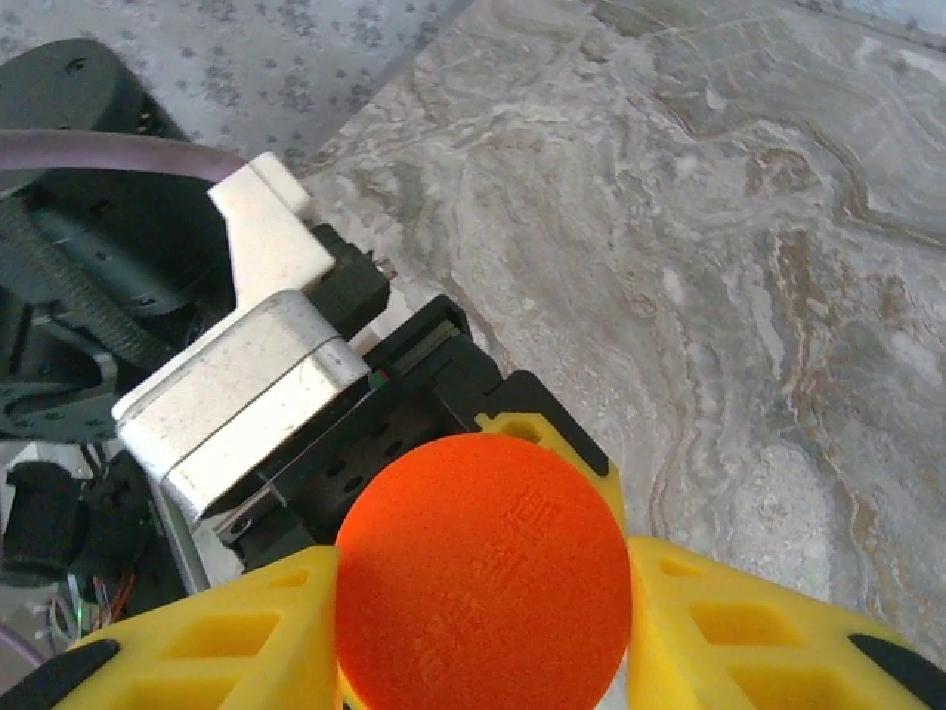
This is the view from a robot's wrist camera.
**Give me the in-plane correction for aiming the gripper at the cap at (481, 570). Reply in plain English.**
For a straight-on approach to the cap at (481, 570), shift the end effector 0.0 inches to the left and 0.2 inches up.

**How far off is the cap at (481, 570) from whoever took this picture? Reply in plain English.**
The cap at (481, 570) lies at roughly 3.5 inches from the camera.

